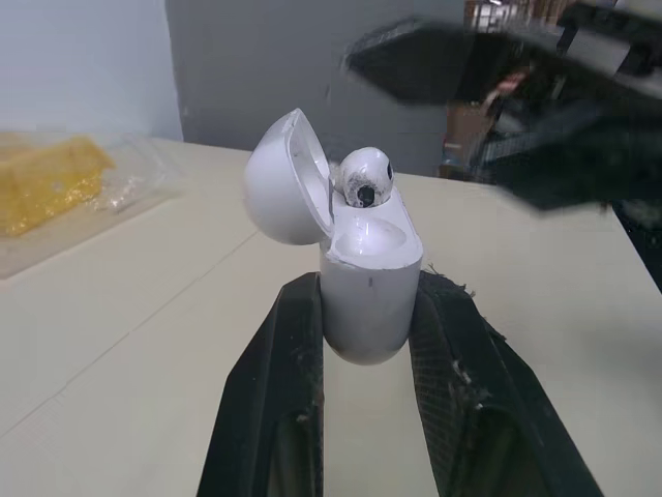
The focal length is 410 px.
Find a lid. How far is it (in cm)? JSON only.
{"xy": [286, 175], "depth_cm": 7.3}
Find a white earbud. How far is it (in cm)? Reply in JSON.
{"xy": [364, 176], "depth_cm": 8.4}
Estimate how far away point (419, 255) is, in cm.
7.8
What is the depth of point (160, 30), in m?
0.728
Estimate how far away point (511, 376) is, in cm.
6.3
